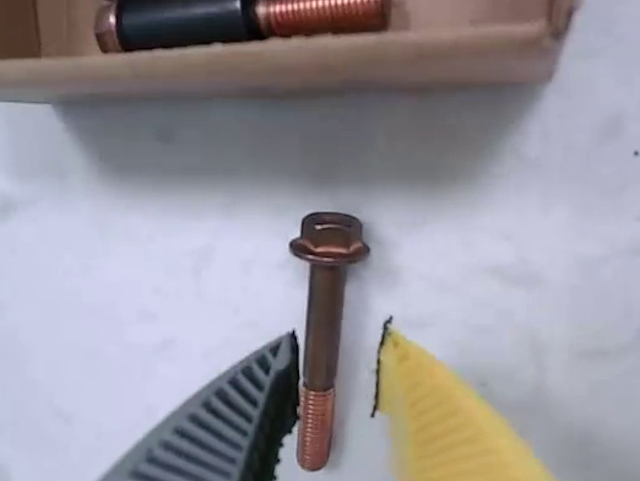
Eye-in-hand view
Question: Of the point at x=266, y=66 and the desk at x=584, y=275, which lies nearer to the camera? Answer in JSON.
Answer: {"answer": "point at x=266, y=66"}

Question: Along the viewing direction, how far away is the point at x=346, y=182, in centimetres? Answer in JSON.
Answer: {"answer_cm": 15}

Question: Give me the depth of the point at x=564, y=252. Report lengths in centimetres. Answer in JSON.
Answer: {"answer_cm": 13}

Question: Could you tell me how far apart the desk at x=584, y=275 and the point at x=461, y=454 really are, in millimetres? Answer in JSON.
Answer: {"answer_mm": 63}

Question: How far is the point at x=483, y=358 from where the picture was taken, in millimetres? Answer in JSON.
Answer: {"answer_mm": 141}

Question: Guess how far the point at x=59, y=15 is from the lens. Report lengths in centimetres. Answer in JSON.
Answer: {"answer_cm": 17}

